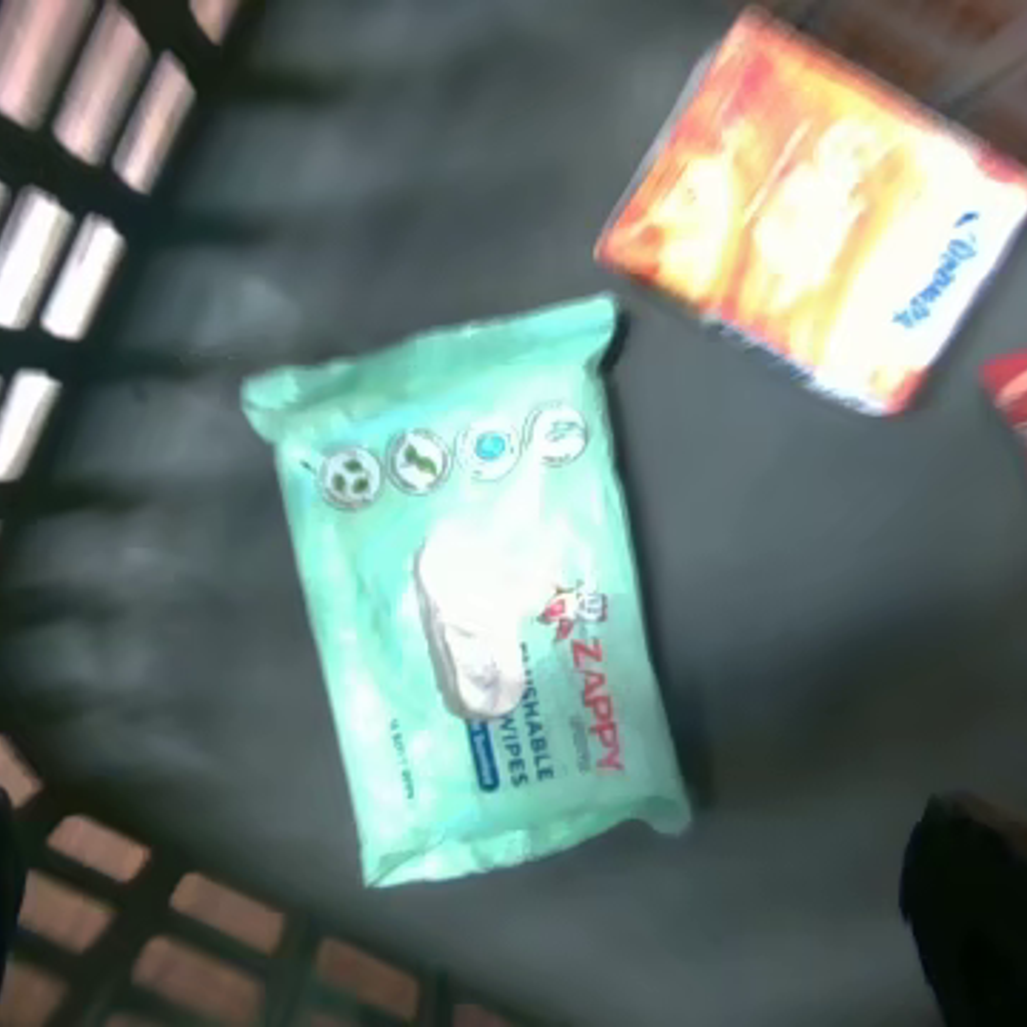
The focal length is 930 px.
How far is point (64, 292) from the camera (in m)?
0.186
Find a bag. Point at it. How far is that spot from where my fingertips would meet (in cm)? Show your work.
Where the fingertips would meet: at (444, 843), depth ≈ 9.5 cm
Bag: at (437, 437), depth ≈ 20.5 cm
Ahead = object depth − fingertip depth = 20.5 − 9.5 = 11.0 cm
Right of the fingertips ≈ -0.3 cm
Down from the fingertips ≈ -5.1 cm
Straight-line distance = √(ahead² + right² + down²) = √(11.0² + (-0.3)² + (-5.1)²) = 12.1 cm
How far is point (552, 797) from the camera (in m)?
0.212
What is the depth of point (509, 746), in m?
0.210
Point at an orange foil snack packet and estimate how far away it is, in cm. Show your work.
Pixel: (820, 215)
Opposite edges: (666, 129), (968, 304)
Span in the image = √((968 − 666)² + (304 − 129)²) = 349 px
Actual span ≈ 7.3 cm
Depth = focal length × actual span / span in the image = 930 × 7.3 / 349 = 19.5 cm
